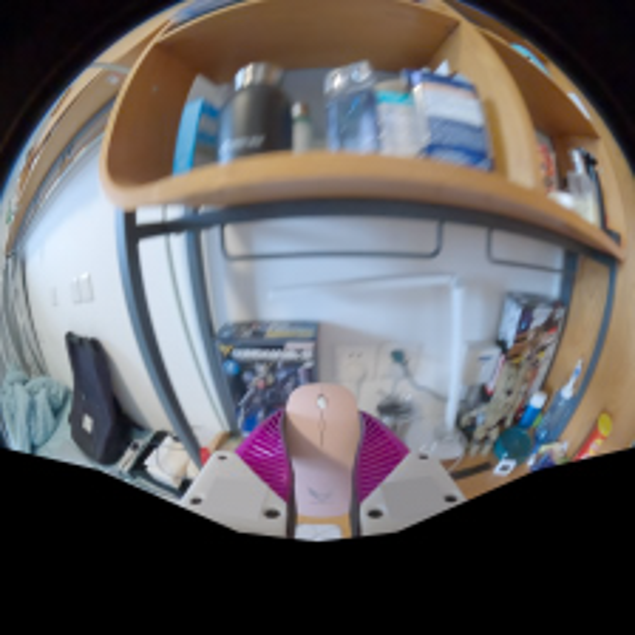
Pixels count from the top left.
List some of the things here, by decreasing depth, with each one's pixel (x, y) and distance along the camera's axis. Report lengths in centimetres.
1. white desk lamp: [446, 443], 48.5 cm
2. model kit box: [265, 361], 44.6 cm
3. small white bottle: [301, 134], 31.7 cm
4. blue and white package: [208, 140], 20.1 cm

